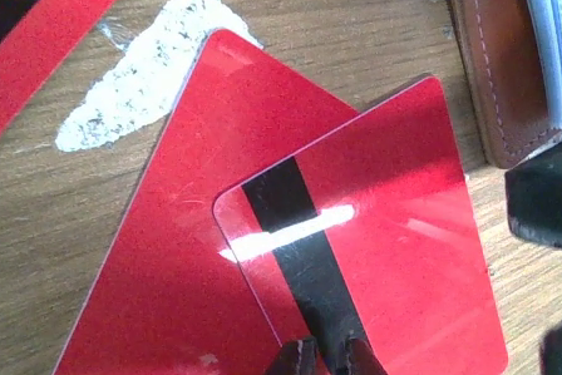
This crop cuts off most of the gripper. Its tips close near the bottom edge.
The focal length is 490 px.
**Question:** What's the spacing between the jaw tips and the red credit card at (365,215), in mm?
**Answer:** 31 millimetres

